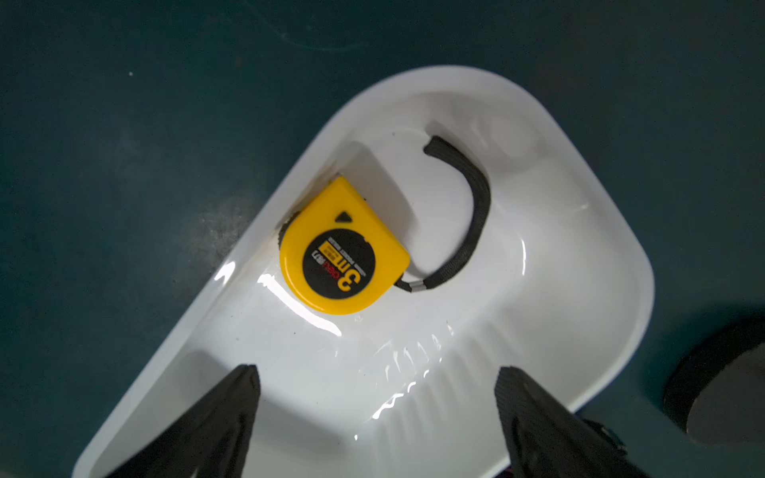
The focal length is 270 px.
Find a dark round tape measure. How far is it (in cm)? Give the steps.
Pixel: (338, 259)
Edges: (303, 263), (375, 263)
Apparent span = 375 - 303 = 72 px
True span ≈ 3.5 cm
Distance = focal length * true span / apparent span = 270 * 3.5 / 72 = 13.1 cm
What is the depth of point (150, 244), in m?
0.144
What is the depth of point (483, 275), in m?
0.173
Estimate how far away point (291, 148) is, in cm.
13.6
